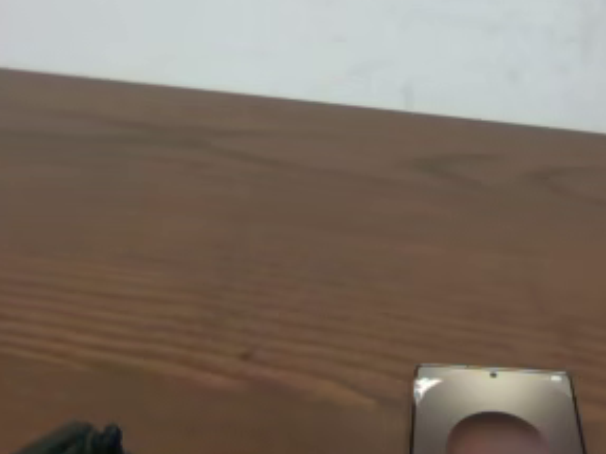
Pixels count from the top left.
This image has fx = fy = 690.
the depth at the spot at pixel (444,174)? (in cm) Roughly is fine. 51
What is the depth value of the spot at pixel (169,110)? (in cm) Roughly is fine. 60
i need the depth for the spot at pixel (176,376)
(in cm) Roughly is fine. 34
